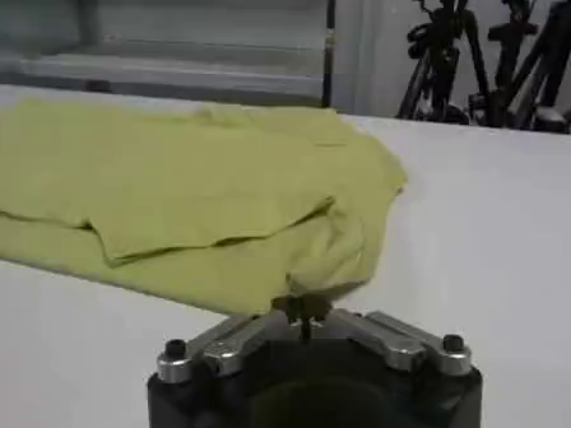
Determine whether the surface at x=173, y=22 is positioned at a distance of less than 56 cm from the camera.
No.
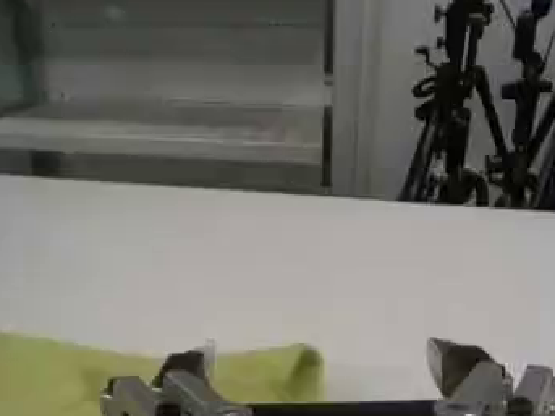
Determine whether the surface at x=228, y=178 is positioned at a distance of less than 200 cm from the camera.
Yes.
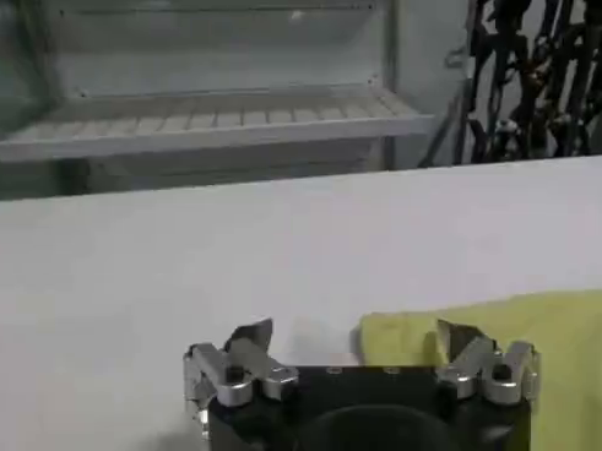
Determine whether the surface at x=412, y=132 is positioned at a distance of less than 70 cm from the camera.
No.
